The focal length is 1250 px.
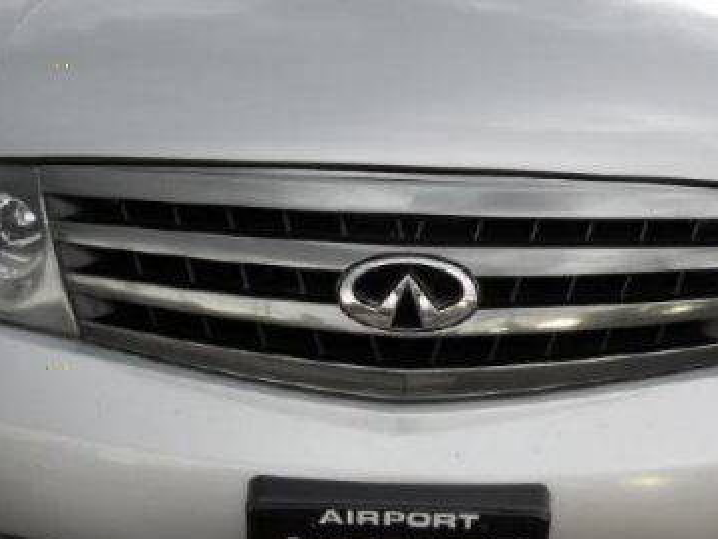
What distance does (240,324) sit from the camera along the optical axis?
1.61 meters

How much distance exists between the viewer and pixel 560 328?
1.57 meters

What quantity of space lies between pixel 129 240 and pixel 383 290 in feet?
1.09

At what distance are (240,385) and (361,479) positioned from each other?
8.0 inches

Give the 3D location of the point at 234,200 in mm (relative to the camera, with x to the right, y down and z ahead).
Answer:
(-153, -86, 1563)

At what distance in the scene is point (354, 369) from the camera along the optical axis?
5.18 ft

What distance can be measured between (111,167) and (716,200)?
77 centimetres

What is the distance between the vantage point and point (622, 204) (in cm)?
155

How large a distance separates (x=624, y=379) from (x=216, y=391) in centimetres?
52

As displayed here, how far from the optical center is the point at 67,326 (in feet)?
5.38

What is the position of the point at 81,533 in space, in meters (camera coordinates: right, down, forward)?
(-0.34, 0.33, 1.58)

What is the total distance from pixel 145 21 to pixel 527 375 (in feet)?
2.61

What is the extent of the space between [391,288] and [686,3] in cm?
82

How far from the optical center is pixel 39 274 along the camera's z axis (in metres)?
1.66

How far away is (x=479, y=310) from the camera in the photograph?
5.13 ft

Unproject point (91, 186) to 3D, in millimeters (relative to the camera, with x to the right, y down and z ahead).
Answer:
(-338, -106, 1618)

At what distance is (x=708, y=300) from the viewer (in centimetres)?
160

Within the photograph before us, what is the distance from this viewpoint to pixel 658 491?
1494 millimetres
